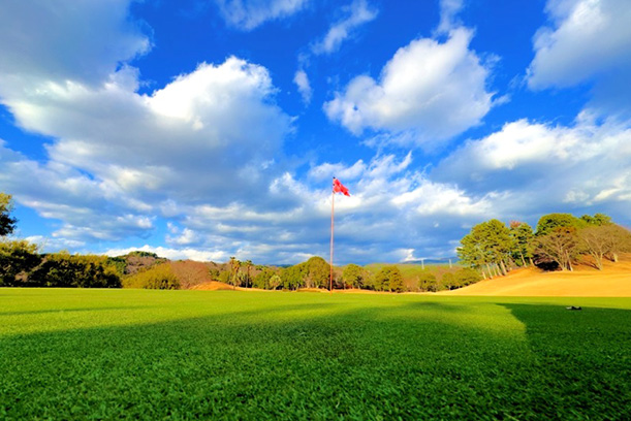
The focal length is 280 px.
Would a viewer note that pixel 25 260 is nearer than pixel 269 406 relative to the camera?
No

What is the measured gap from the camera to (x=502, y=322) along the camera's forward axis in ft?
15.4

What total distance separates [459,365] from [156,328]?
12.4 feet

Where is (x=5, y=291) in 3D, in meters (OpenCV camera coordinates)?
(-18.52, 4.85, 16.97)

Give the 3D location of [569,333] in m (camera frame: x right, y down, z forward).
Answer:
(3.05, 1.48, 3.41)

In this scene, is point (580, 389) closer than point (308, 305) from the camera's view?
Yes

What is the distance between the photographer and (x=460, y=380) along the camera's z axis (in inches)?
68.9

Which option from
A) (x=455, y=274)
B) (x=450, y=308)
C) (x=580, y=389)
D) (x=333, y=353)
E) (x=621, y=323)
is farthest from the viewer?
(x=455, y=274)

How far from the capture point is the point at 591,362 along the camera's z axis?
6.96ft

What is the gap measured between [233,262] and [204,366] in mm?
65899

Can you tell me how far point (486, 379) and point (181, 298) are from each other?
1386 cm

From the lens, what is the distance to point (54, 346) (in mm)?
2758

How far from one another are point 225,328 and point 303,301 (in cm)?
766

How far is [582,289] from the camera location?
2589 centimetres

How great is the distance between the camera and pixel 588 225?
45438 mm

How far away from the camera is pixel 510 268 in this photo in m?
53.0

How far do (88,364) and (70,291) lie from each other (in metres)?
22.4

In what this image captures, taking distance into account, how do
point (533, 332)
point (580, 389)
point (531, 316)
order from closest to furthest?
point (580, 389) → point (533, 332) → point (531, 316)

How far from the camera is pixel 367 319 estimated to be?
5.09m

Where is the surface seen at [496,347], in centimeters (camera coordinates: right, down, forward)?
(171, 129, 268)

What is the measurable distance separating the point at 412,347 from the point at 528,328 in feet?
7.78

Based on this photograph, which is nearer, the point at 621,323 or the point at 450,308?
the point at 621,323

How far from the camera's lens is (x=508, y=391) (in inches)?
61.6
